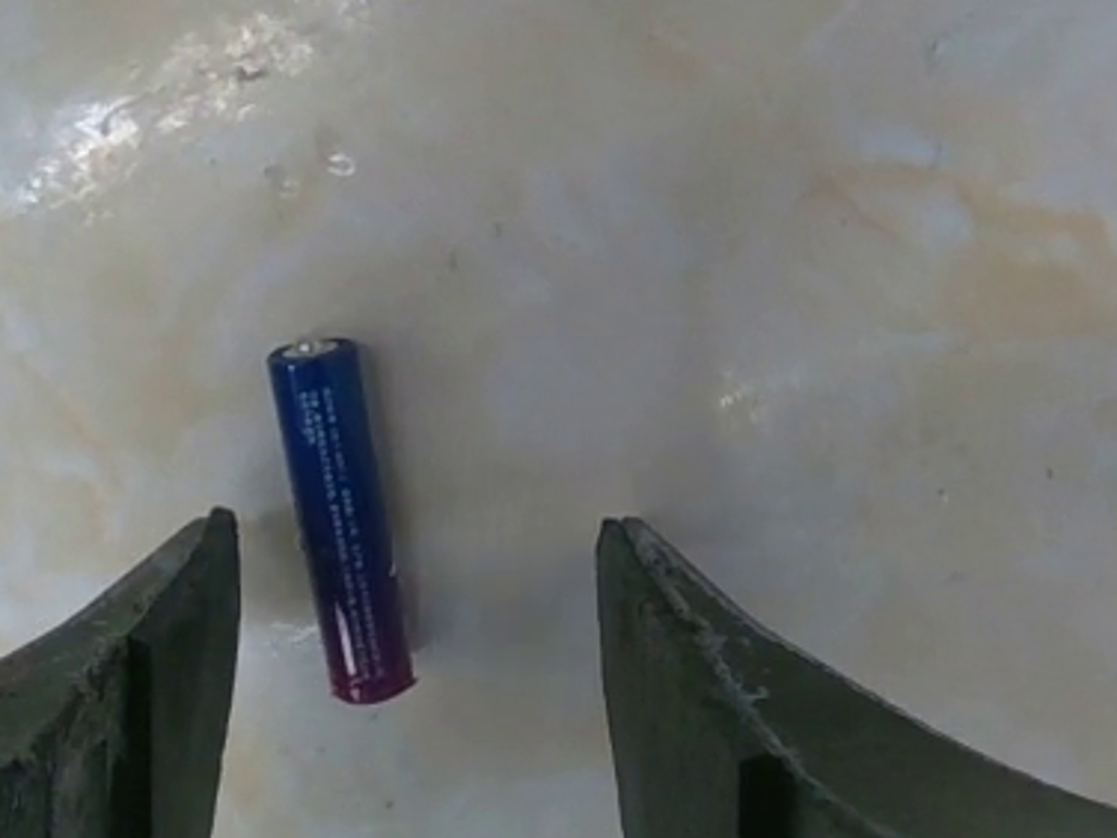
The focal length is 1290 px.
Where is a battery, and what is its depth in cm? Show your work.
Position in the image: (322, 396)
Edge pixels: (311, 339), (371, 702)
Apparent span = √((371 − 311)² + (702 − 339)²) = 368 px
Real span ≈ 4.4 cm
Distance = focal length × real span ÷ apparent span = 1290 × 4.4 ÷ 368 = 15.4 cm
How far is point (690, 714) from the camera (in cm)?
9.3
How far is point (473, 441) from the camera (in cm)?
15.2
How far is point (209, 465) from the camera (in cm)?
15.5
